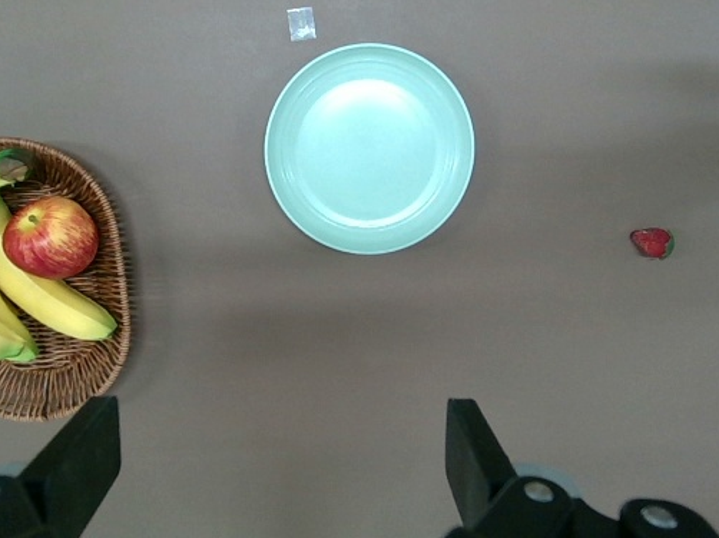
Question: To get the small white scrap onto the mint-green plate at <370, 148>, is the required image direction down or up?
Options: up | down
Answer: down

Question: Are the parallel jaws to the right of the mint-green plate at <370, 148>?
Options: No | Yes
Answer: No

